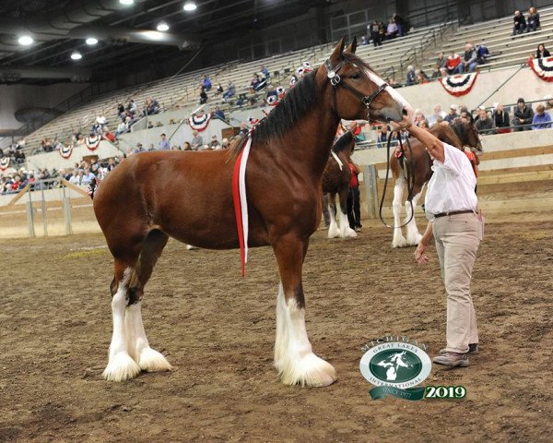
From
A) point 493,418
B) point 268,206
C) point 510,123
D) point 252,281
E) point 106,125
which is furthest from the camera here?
point 106,125

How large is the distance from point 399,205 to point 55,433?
848cm

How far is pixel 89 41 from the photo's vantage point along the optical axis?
130 ft

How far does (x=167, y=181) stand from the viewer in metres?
5.02

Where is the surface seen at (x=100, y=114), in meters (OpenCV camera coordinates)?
(-12.01, -7.28, 43.31)

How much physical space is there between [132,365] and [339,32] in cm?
3381

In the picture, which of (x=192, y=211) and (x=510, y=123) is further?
(x=510, y=123)

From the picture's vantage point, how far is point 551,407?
3.55 metres

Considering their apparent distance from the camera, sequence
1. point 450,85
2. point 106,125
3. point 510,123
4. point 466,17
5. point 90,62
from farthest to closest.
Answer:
point 90,62
point 106,125
point 466,17
point 450,85
point 510,123

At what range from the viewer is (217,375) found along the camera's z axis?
4.75 meters

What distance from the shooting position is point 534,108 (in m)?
17.3

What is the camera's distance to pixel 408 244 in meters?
11.1

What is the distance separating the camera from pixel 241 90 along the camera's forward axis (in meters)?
33.3

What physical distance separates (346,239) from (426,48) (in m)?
15.9

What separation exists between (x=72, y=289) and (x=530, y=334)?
6.69m

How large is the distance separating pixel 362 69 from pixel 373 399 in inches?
89.1

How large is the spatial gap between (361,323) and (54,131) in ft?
143

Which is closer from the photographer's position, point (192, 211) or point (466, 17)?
point (192, 211)

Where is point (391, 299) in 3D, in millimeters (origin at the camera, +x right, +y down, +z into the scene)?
(1235, 838, 6812)

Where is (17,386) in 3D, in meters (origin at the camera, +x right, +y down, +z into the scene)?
(-1.96, 1.24, 4.79)

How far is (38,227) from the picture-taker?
2414 centimetres

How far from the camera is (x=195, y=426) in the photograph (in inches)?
147

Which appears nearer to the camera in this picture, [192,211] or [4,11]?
[192,211]
